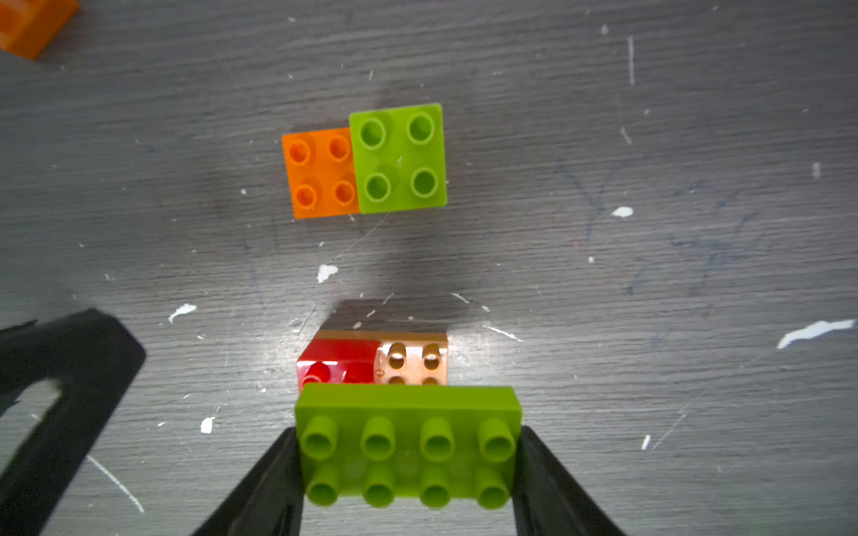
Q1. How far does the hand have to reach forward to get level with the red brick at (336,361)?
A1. 0.030 metres.

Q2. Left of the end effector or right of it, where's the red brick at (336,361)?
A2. Left.

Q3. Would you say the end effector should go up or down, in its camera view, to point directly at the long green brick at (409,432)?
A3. Up.

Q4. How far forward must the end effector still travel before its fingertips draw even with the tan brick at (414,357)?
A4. 0.041 metres.

